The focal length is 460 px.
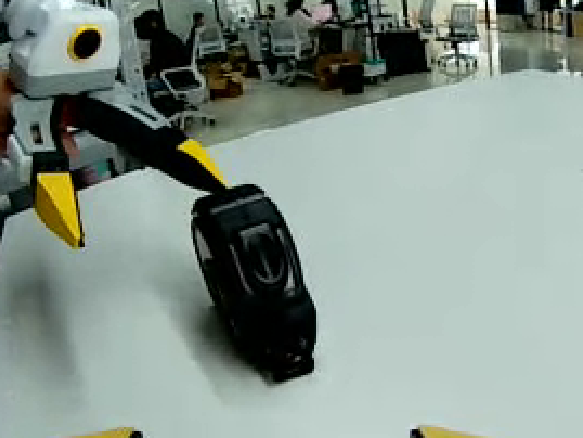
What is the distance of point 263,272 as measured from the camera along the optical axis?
22.8cm

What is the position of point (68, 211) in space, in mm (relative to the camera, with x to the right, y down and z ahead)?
(-127, -4, 239)

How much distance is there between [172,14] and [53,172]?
5.834 metres

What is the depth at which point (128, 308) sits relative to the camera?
315 mm

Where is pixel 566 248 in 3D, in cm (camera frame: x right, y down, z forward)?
(20.8, 2.2, 30.1)

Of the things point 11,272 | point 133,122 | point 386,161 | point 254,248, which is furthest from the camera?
point 386,161

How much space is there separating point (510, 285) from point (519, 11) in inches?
249.81

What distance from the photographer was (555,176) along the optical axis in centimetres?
41.6

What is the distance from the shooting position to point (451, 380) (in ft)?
0.703

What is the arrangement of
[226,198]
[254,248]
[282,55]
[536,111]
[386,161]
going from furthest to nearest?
[282,55], [536,111], [386,161], [226,198], [254,248]

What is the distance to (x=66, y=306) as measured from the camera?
32.6cm

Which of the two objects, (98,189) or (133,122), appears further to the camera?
(98,189)

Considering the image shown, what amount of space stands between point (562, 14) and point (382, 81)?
9.613ft

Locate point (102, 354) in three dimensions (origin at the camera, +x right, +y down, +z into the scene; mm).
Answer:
(-121, 88, 270)

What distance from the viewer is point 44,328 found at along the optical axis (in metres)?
0.301

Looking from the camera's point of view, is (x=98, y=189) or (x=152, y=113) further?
(x=98, y=189)

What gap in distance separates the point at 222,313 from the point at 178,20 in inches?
230.08

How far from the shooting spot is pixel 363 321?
0.884 feet

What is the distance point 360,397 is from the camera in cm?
21.5

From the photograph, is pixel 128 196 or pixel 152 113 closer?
pixel 152 113

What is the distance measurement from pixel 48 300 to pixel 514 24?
6.386 metres

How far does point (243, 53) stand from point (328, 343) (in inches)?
226.33

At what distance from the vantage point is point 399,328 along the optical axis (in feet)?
0.845
